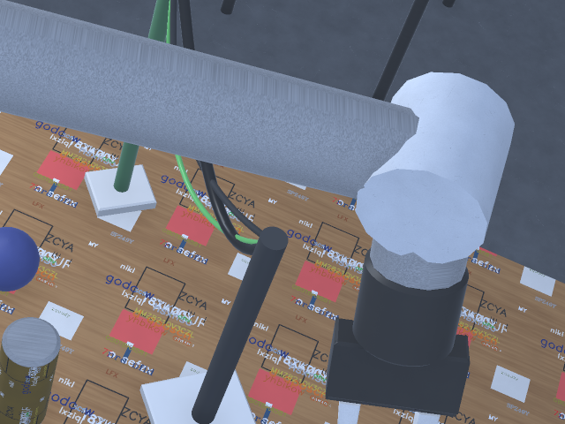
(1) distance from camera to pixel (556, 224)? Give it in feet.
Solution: about 9 feet
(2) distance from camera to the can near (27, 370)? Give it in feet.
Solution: about 4 feet
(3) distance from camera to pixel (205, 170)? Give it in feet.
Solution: about 4 feet
